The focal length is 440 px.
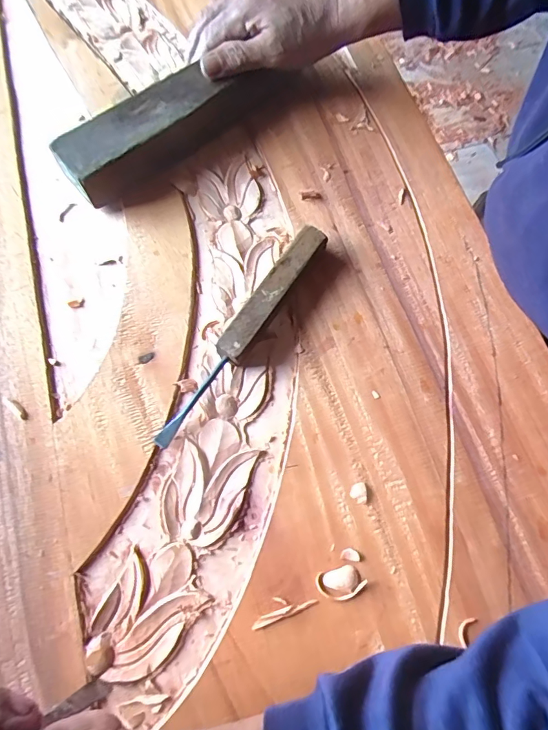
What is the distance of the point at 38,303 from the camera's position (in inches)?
14.82

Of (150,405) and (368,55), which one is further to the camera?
(368,55)

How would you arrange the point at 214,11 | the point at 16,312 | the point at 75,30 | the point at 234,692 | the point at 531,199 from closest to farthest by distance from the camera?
the point at 234,692
the point at 531,199
the point at 16,312
the point at 214,11
the point at 75,30

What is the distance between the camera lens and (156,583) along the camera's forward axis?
1.014 feet

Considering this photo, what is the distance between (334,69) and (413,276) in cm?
26.7

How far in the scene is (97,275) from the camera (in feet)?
1.277

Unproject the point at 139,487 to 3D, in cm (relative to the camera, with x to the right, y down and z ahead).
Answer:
(-10.1, 9.2, 33.1)

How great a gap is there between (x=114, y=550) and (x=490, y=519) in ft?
0.905

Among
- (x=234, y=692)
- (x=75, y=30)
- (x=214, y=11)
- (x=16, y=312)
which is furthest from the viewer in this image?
(x=75, y=30)

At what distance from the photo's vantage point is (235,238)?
0.407 m

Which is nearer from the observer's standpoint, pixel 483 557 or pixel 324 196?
pixel 483 557

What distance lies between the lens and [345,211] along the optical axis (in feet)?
1.383

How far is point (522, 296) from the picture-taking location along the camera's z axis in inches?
14.06

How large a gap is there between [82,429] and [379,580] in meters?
0.247

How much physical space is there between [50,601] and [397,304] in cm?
34.8

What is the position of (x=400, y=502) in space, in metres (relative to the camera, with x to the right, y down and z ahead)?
(0.095, 0.103, 0.333)

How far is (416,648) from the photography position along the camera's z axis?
266 millimetres

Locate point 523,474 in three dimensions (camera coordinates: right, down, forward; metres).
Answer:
(0.192, 0.085, 0.341)

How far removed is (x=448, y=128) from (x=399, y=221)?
1602mm

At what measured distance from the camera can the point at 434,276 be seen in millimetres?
398

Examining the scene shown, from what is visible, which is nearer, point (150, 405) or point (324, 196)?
point (150, 405)

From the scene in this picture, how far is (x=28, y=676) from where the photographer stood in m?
0.285

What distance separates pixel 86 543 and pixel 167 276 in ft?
0.726
